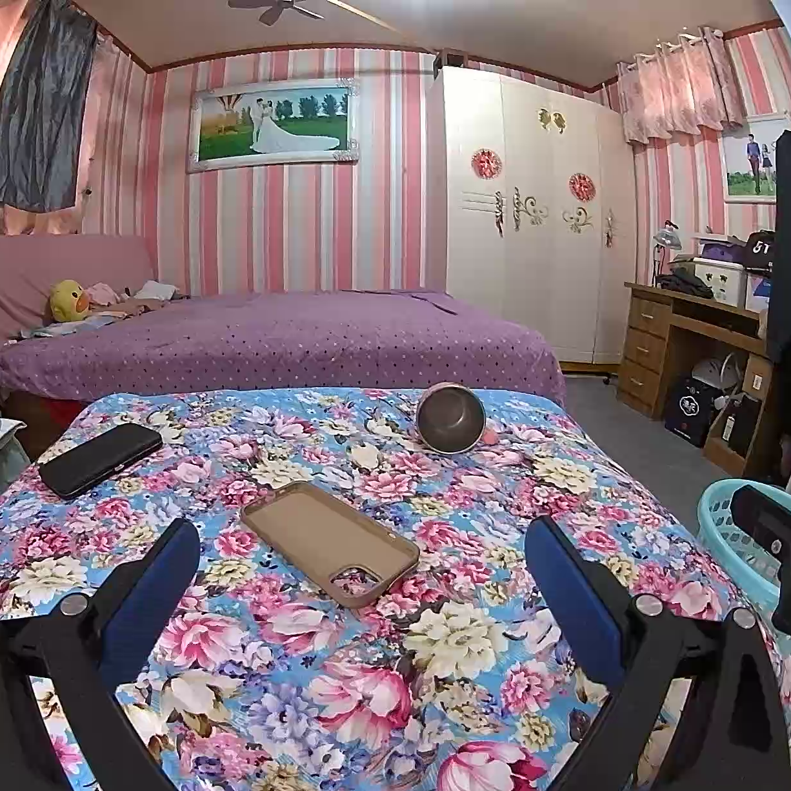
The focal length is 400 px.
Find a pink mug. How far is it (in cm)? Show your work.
Location: (450, 418)
Opposite edges: (415, 418), (486, 418)
Size in pixels = 486 - 415 = 71 px
True size ≈ 8.0 cm
Distance = focal length * true size / size in pixels = 400 * 8.0 / 71 = 45.1 cm
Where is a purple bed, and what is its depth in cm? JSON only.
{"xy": [269, 340], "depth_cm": 114.9}
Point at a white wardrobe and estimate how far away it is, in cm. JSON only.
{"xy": [527, 211], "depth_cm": 225.6}
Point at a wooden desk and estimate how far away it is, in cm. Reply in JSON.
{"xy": [683, 340], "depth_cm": 164.2}
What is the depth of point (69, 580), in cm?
22.6
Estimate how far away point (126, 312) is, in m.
1.871
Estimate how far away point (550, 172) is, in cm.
215.7
